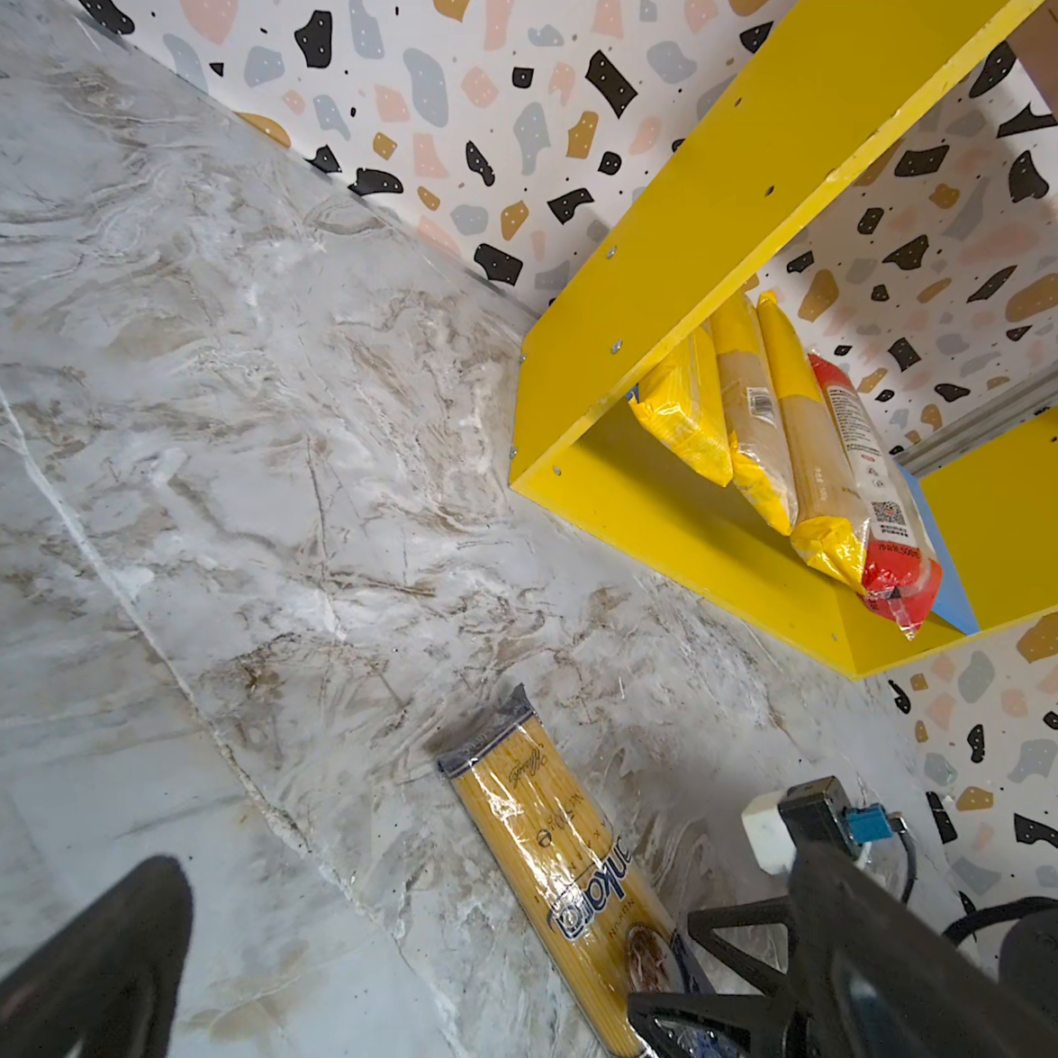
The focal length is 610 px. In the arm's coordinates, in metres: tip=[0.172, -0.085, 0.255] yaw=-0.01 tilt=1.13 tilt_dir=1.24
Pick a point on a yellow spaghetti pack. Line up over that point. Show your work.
Yellow spaghetti pack: at (676, 399)
Spot straight below the gripper: (169, 946)
Gap right in the picture ≈ 0.205 m
Gap up in the picture ≈ 0.284 m
Picture right, in the arm's axes = (cos(yaw), sin(yaw)) = (cos(-0.01), sin(-0.01)) = (1.000, -0.010)
Picture up, in the arm's axes = (-sin(yaw), cos(yaw)) = (0.010, 1.000)
Move = gap right × picture right + gap up × picture up = 0.205 × (1.000, -0.010) + 0.284 × (0.010, 1.000) = (0.208, 0.282) m
Goal = tip + move = (0.172, -0.085) + (0.208, 0.282) = (0.380, 0.197) m
Length of the move = √(0.208² + 0.282²) = 0.350 m
Lined up already (within 0.02 m)? 0.350 ≥ 0.02, so no
